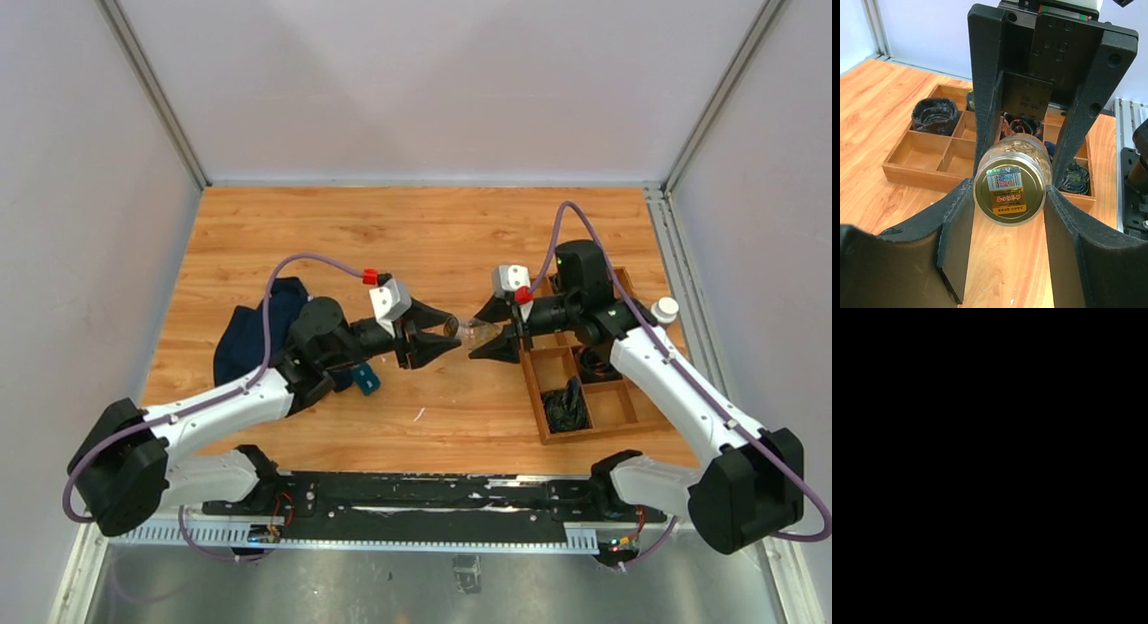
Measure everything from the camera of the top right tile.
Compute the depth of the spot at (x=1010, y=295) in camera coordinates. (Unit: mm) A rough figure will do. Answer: 326 mm.
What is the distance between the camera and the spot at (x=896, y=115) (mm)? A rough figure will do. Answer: 573 mm.
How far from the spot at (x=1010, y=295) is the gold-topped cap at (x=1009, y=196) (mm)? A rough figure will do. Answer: 254 mm.
